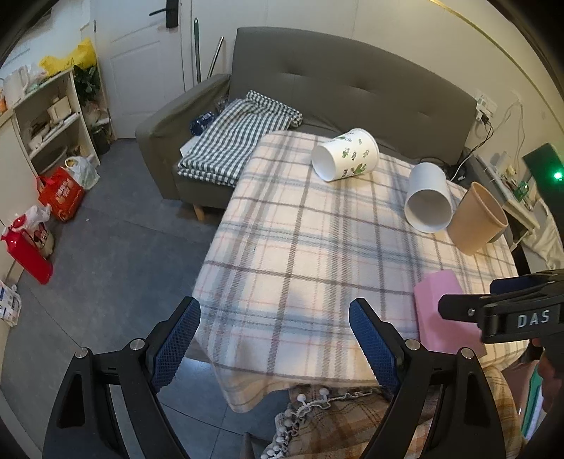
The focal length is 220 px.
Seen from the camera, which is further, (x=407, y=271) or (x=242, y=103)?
(x=242, y=103)

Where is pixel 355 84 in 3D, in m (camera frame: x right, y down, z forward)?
(0.335, -0.650, 0.677)

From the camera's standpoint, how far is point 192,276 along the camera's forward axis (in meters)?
0.73

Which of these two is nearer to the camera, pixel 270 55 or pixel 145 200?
pixel 270 55

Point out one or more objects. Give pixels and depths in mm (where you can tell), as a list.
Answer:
- checked cloth (233, 138): 649 mm
- grey sofa (353, 88): 691 mm
- shelf (46, 113)
- plain white cup (428, 198): 253 mm
- patterned white cup (347, 155): 255 mm
- brown paper cup (478, 219)

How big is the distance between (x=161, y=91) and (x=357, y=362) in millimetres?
1531

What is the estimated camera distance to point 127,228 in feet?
2.73

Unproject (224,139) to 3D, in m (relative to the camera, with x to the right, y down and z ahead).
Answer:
(-0.162, -0.337, 0.644)

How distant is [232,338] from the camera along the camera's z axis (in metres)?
0.16

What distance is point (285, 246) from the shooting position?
0.723ft

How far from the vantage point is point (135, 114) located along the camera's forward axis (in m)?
1.13

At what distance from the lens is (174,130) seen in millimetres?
615

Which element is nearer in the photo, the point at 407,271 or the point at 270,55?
the point at 407,271

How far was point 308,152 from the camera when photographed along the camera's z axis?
0.33m

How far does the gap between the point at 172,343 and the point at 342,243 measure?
198 millimetres

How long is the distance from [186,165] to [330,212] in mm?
503

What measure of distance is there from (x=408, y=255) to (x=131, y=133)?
185.9cm

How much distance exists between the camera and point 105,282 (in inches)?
26.59
